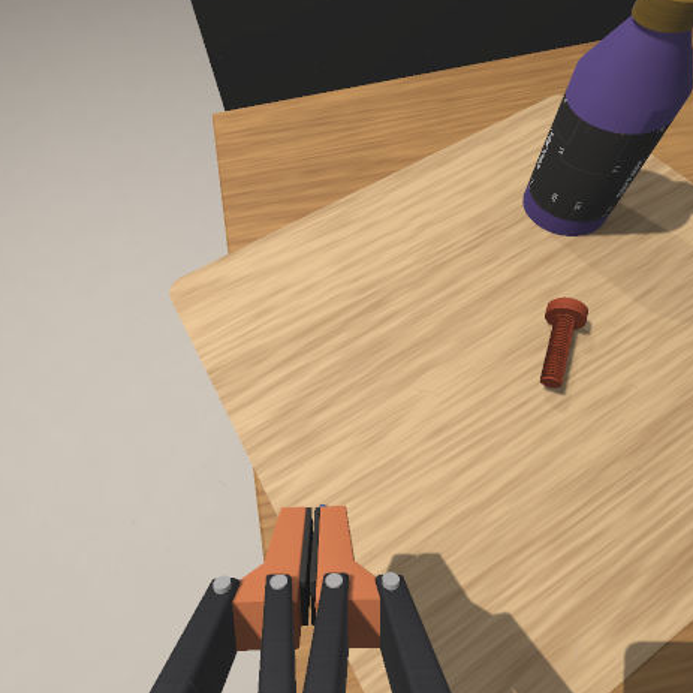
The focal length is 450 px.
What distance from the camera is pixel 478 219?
32.6 cm

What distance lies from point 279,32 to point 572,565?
2.049 feet

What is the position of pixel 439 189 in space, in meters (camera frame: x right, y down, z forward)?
(0.071, -0.120, 0.341)

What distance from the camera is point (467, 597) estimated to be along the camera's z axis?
0.736 feet

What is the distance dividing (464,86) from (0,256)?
1245 millimetres

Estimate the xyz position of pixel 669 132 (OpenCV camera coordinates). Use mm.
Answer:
(258, -172, 358)

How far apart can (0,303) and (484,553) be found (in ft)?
4.12

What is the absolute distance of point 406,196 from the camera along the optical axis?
339mm

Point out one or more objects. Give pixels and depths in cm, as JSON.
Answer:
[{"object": "bolt", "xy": [559, 346], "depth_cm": 26.2}, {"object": "bottle", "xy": [618, 105], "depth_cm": 23.0}]

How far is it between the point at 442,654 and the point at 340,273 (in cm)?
22.0

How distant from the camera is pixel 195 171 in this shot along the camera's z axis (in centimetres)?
124.6

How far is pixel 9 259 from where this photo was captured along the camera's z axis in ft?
3.72

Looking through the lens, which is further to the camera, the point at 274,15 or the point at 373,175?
the point at 274,15

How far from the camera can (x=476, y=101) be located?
1.267 feet

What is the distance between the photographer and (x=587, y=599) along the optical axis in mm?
222

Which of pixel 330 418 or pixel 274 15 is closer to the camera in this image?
pixel 330 418

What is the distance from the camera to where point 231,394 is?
0.28 meters
